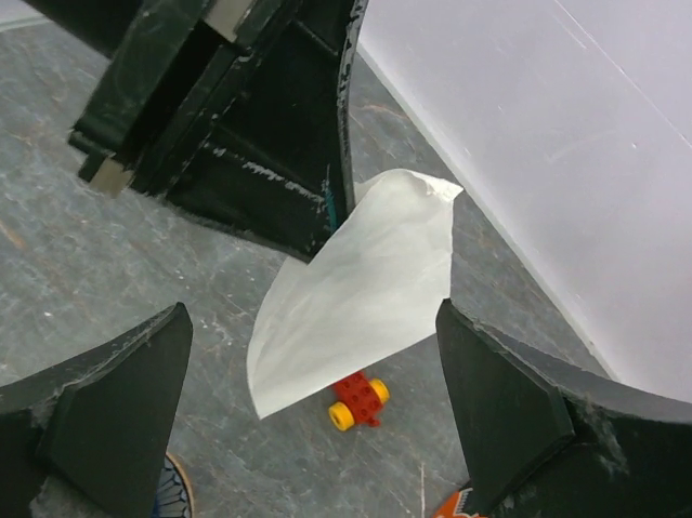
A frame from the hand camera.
Question: Of the spot at (302,203) and the spot at (209,140), is the latter farther from the camera? Write 1 for yes and 0 for no.
Answer: 0

Question: In terms of depth, which comes first from the camera: the spot at (132,360) or the spot at (40,340)?
Answer: The spot at (132,360) is in front.

Question: Depth to the spot at (126,479), please. I need it in centimeters.
Answer: It's roughly 9.6 cm from the lens.

